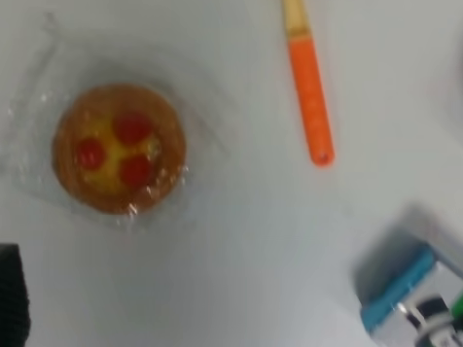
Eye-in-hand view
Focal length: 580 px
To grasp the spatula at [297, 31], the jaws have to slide right.
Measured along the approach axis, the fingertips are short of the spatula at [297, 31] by 21.4 cm.
